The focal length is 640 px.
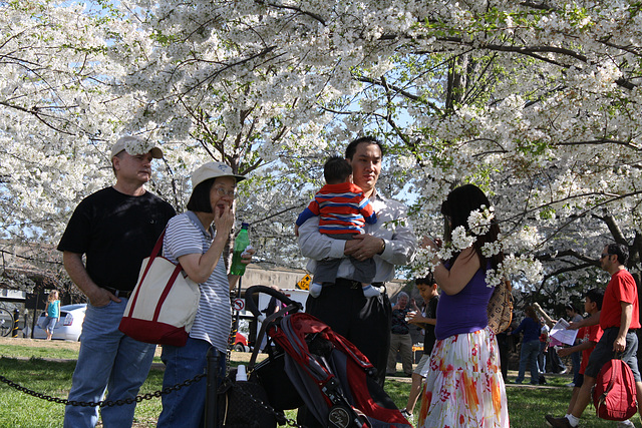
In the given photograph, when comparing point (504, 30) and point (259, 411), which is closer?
point (259, 411)

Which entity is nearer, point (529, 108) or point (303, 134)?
point (529, 108)

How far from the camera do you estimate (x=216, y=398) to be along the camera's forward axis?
3.11 metres

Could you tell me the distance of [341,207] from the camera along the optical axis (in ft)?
13.7

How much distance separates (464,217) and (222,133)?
8970mm

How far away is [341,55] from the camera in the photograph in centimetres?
432

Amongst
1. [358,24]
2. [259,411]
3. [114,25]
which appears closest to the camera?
[259,411]

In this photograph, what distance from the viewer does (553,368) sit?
22656mm

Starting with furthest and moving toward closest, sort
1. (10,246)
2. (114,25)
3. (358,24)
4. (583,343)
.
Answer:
1. (10,246)
2. (114,25)
3. (583,343)
4. (358,24)

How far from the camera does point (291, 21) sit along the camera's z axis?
4.71 meters

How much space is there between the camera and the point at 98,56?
1052 centimetres

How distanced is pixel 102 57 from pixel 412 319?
22.4 feet

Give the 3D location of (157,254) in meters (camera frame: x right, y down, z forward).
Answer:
(-0.91, 0.22, 3.54)

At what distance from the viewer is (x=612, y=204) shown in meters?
4.84

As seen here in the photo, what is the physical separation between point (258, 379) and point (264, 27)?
270 centimetres

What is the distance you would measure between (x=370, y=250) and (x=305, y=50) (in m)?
1.45

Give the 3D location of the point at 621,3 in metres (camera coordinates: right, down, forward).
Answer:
(1.80, -1.27, 3.82)

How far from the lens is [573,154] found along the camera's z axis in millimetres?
4527

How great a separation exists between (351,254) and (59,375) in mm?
7220

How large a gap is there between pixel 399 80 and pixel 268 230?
1114 cm

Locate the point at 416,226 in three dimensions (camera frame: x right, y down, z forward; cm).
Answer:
(106, 13, 705)

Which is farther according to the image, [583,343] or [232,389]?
[583,343]

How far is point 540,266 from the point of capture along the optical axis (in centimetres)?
417
